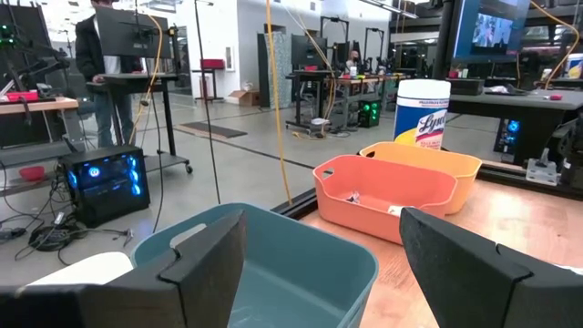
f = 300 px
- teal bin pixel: <272, 264>
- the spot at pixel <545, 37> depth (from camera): 3.29 metres.
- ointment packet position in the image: Not found.
